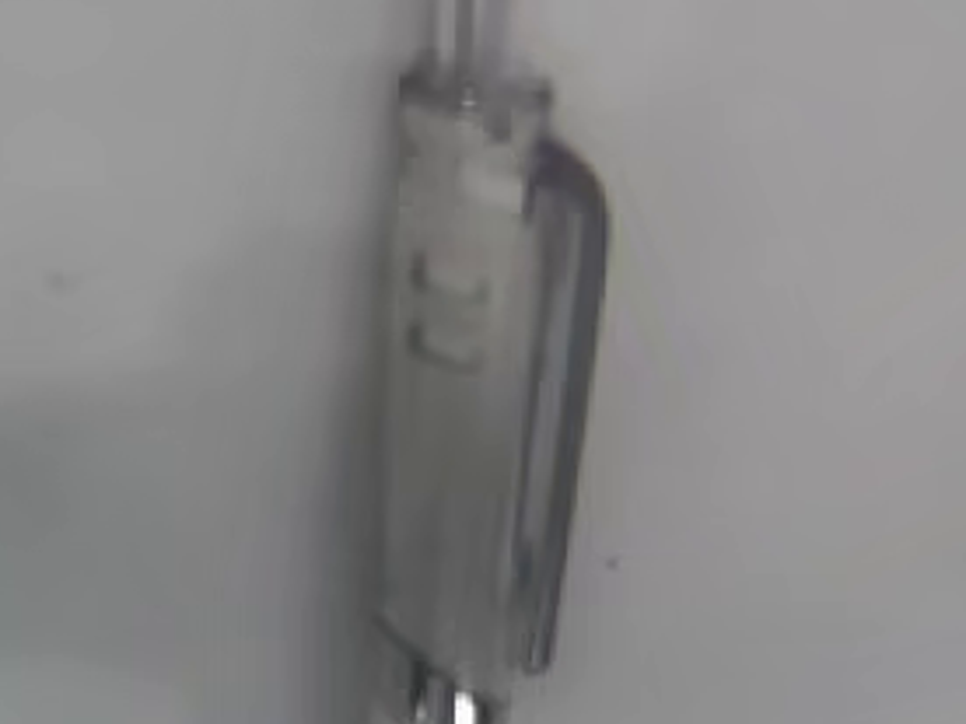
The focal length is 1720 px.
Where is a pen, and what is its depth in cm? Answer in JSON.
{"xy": [495, 267], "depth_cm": 11.8}
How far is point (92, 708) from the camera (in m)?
0.143
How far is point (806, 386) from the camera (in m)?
0.132
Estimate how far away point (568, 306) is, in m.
0.122
